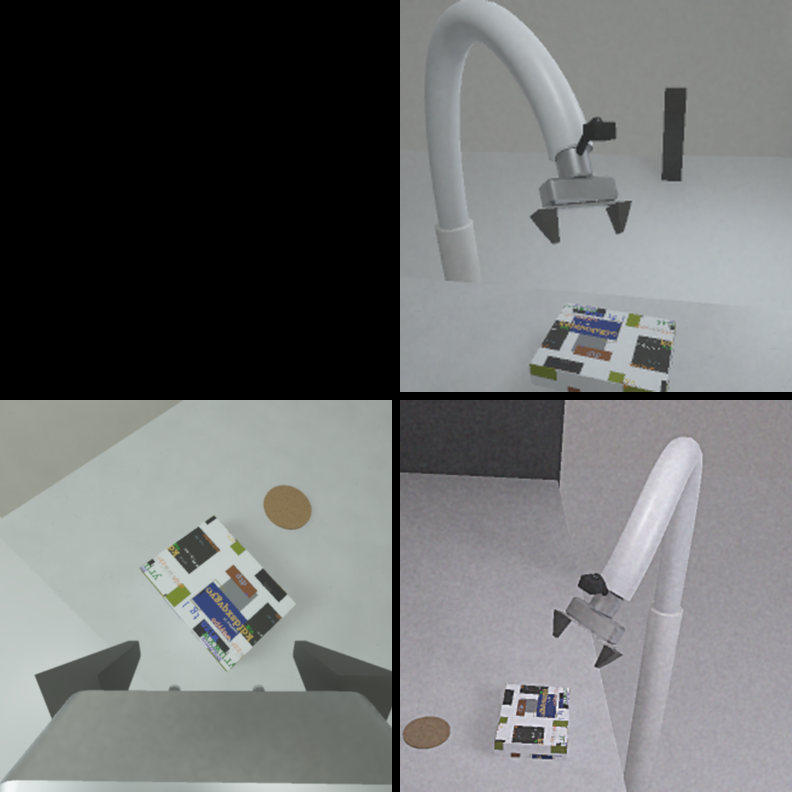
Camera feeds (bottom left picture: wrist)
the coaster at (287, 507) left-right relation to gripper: right
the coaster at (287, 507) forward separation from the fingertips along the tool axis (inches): 10.6
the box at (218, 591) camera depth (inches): 10.6
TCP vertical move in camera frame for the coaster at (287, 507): up
